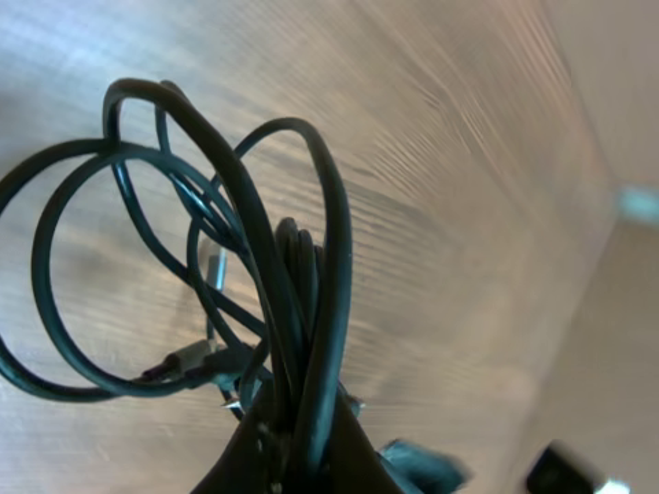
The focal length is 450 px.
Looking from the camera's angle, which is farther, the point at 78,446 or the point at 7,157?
the point at 78,446

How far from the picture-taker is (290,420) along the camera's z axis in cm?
7.4

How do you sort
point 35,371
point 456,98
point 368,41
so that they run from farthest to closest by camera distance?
point 456,98
point 368,41
point 35,371

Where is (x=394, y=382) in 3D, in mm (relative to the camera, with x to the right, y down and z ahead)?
(71, 149, 494)

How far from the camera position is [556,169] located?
0.618 m

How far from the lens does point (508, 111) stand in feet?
1.604

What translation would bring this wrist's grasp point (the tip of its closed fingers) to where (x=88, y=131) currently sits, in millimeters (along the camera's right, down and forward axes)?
(-116, -93, 124)

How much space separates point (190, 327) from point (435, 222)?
0.269m

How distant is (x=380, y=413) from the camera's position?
1.625ft

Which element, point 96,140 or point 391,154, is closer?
point 96,140

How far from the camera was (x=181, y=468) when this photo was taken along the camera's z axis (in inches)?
12.77

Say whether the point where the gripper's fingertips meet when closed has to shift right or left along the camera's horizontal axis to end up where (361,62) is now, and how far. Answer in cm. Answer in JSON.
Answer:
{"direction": "right", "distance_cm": 2.9}

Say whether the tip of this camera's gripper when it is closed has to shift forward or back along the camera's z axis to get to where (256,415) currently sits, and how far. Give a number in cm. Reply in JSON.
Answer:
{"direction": "back", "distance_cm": 1.9}

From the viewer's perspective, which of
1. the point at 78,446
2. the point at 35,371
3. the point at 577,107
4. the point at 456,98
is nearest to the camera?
the point at 35,371

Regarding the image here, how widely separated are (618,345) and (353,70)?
753 millimetres

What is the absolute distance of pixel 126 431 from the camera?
283mm

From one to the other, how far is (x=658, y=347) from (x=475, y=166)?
0.561m

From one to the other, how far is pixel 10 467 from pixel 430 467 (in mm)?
256

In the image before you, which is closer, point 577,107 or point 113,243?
point 113,243

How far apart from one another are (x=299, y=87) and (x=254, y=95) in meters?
0.037

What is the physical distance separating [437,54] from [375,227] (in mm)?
155

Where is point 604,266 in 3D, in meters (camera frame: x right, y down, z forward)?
(0.518, 0.038, 0.860)

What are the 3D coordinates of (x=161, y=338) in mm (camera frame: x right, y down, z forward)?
(-108, 59, 281)

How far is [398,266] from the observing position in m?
0.435

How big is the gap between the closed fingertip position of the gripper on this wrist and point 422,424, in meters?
0.529

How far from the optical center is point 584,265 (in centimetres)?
82.4

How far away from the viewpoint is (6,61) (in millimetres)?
188
